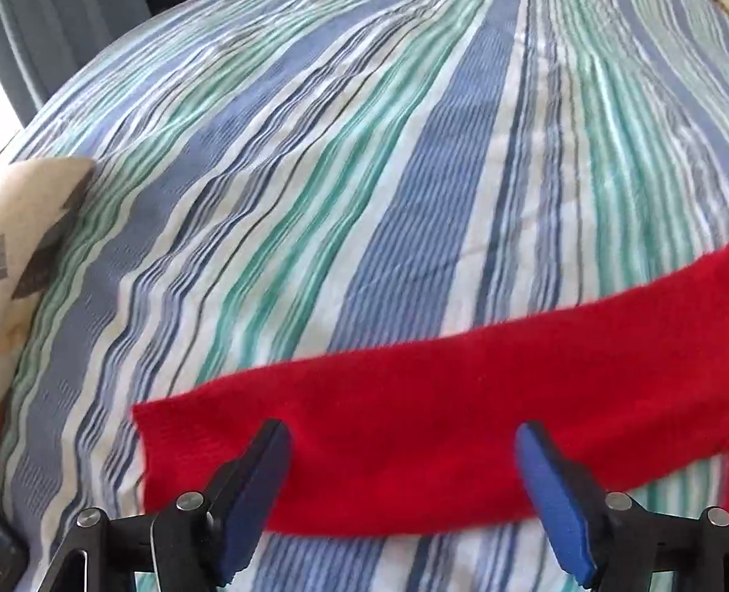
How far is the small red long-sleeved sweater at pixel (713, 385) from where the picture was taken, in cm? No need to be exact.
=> It's about 14 cm away.
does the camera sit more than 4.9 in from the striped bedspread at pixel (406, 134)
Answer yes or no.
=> Yes
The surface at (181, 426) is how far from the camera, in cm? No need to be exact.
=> It's 16 cm away.
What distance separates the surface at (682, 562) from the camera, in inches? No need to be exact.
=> It's 2 in away.
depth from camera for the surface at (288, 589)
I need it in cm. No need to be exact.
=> Approximately 13 cm.
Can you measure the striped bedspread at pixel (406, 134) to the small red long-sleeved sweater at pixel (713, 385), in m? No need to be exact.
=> I'd say 0.27 m.
